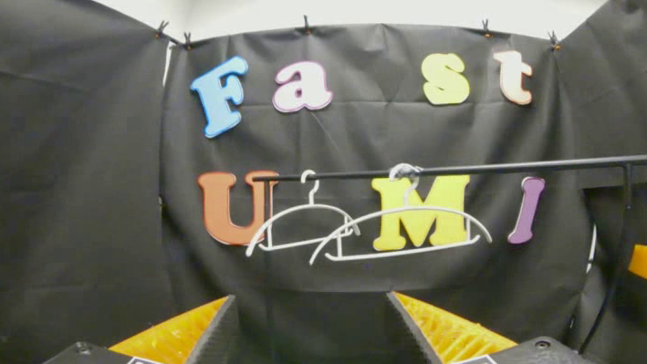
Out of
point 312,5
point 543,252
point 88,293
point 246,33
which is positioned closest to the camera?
point 88,293

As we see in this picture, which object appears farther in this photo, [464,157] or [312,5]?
[312,5]

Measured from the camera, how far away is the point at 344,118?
3.153ft

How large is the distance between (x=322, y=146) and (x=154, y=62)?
795 mm

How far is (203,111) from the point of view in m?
1.018

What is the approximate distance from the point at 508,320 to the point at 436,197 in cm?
61.1

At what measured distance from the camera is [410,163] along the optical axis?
35.46 inches

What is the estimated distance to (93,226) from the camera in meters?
0.698

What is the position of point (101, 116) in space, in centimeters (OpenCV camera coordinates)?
(-72.9, -24.0, 73.7)

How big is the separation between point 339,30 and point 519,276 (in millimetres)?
1226

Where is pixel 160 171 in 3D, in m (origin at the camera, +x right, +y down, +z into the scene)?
(-0.623, -0.043, 0.994)

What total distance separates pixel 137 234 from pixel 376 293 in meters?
0.848

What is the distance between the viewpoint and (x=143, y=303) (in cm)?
82.9

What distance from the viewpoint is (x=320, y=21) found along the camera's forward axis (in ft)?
3.350

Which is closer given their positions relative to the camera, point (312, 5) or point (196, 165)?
point (196, 165)

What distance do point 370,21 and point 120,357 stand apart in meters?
1.241

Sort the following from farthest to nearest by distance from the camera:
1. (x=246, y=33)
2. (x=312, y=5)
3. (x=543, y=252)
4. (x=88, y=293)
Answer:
(x=312, y=5) → (x=246, y=33) → (x=543, y=252) → (x=88, y=293)

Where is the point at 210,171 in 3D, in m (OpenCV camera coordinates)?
(-0.405, -0.042, 0.992)

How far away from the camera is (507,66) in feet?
2.881

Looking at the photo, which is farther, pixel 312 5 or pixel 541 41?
pixel 312 5

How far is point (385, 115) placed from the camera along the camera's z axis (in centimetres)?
94.3

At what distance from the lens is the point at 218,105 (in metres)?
1.002

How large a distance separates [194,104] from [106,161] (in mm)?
429
